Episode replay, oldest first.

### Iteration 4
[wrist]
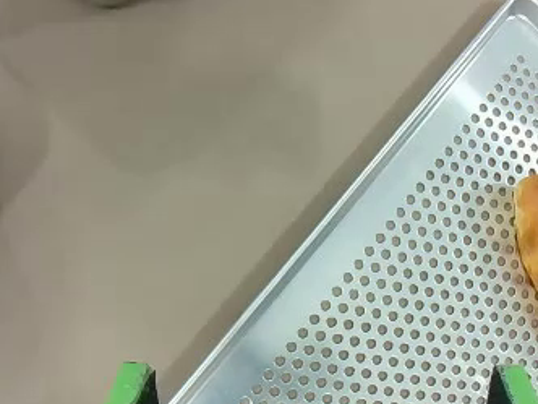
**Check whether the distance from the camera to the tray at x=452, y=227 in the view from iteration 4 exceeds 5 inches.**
yes

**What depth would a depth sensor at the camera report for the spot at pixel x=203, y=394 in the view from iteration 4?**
Roughly 9.8 inches.


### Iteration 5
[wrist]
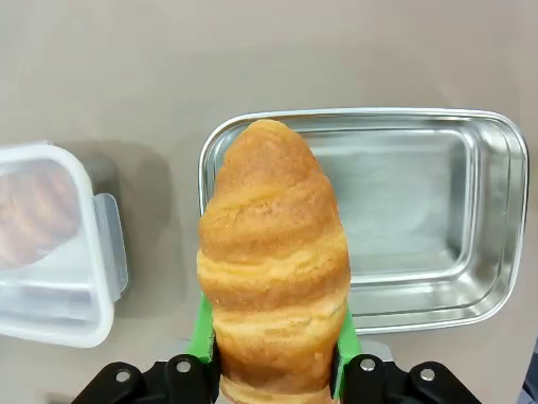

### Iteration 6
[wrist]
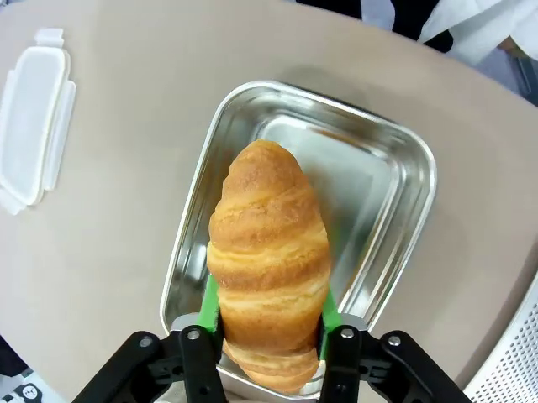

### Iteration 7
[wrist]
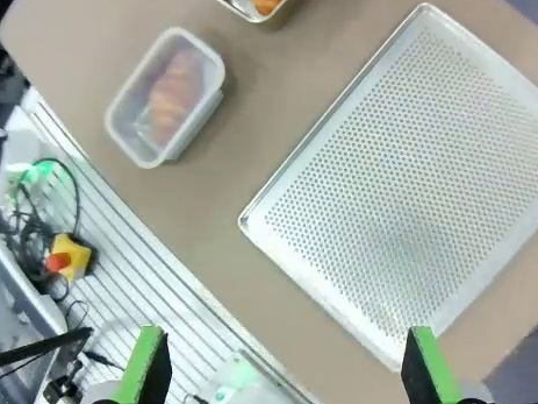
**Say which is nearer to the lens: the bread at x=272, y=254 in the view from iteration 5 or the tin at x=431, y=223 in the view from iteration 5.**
The nearer one is the bread.

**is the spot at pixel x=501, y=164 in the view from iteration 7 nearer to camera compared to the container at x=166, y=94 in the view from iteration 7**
yes

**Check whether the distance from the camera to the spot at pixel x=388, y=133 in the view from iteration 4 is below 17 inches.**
yes

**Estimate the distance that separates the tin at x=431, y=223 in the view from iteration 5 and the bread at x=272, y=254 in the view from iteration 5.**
Estimated: 7.0 inches.

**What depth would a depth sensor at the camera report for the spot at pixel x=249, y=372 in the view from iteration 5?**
About 4.4 inches.

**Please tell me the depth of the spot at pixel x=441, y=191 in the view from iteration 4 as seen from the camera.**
Close to 10.9 inches.

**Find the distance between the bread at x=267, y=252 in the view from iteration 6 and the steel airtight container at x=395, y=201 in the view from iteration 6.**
4.9 inches

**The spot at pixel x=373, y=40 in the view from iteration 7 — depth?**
Around 21.1 inches.

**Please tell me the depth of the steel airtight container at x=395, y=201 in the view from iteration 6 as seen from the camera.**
I'd say 7.6 inches.

